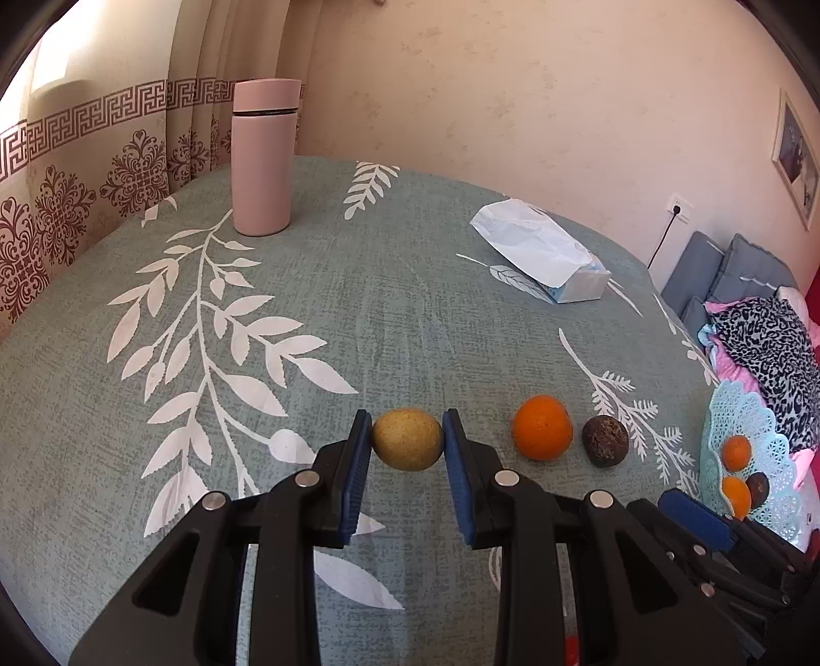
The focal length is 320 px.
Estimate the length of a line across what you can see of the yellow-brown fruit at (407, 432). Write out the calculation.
True span ~ 2.5 cm
Opposite edges: (407, 407), (407, 472)
Span in pixels = 472 - 407 = 65 px
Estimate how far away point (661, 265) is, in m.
1.091
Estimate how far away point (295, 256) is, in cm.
26.2
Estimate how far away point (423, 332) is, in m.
0.228
